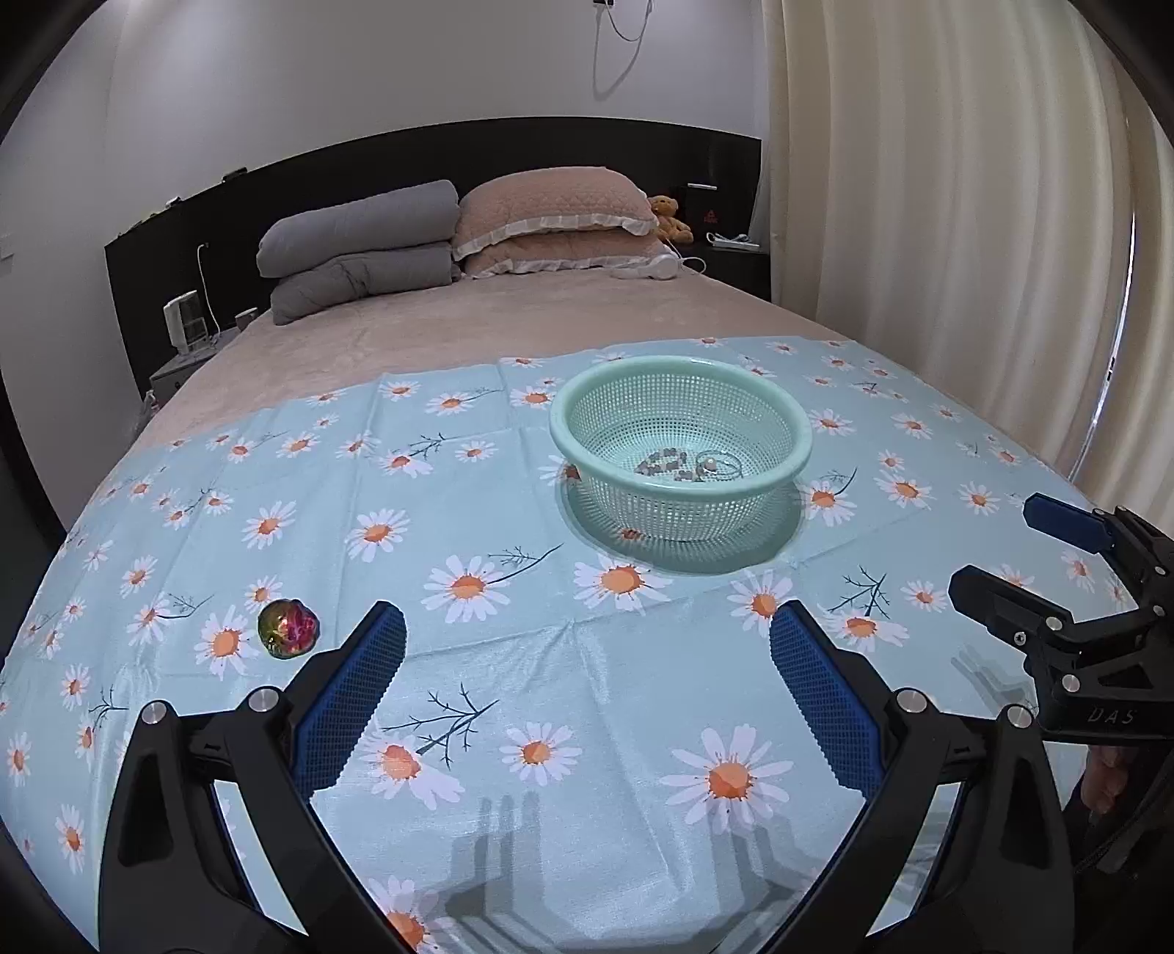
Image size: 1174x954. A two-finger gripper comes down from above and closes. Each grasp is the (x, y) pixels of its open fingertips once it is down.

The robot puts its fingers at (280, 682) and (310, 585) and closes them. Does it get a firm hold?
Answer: Yes

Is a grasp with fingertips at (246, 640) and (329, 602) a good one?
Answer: Yes

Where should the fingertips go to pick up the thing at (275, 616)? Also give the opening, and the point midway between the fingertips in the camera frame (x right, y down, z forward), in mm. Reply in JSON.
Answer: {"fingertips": [[255, 657], [323, 602]], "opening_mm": 67, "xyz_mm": [-203, 105, 250]}

